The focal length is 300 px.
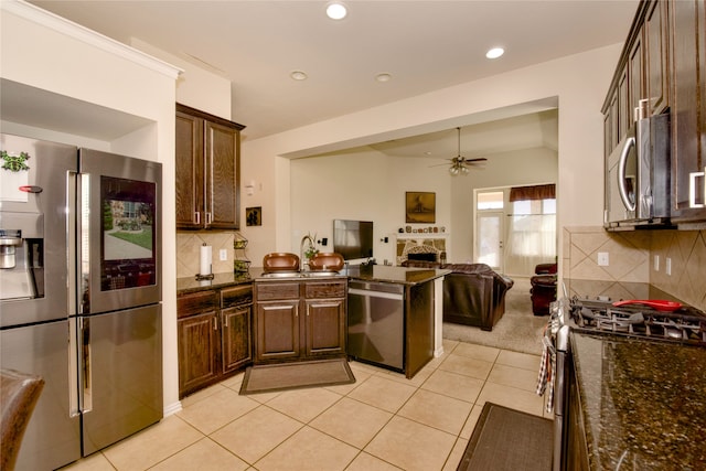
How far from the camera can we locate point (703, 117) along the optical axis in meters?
0.85

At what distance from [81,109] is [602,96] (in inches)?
155

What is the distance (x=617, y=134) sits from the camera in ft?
6.50

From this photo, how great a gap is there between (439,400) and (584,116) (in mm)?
2694

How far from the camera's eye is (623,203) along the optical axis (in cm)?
138

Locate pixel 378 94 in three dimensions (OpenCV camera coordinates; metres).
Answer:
(0.30, -1.61, 3.46)

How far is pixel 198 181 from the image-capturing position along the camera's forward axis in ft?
9.16

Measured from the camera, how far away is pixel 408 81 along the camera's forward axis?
10.4 feet

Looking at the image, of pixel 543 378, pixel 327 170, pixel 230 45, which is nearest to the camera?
pixel 543 378

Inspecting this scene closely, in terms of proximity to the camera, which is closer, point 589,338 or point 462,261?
point 589,338

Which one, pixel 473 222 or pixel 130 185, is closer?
pixel 130 185

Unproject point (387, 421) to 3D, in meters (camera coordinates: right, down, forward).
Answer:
(0.25, 1.34, 2.19)

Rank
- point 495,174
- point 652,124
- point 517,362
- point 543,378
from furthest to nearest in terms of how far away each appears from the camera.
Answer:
point 495,174
point 517,362
point 543,378
point 652,124

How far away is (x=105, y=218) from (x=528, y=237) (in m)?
8.75

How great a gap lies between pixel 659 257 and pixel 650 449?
233 cm

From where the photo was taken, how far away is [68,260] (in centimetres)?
174

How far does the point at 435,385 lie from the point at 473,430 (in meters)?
0.63

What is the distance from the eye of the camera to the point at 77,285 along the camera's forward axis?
69.8 inches

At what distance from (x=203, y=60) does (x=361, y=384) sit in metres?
3.30

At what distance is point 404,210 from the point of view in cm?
811

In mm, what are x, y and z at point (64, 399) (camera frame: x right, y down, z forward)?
(-1648, 939, 1732)

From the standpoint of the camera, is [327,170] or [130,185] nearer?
[130,185]

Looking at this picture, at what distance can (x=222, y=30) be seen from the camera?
2373mm
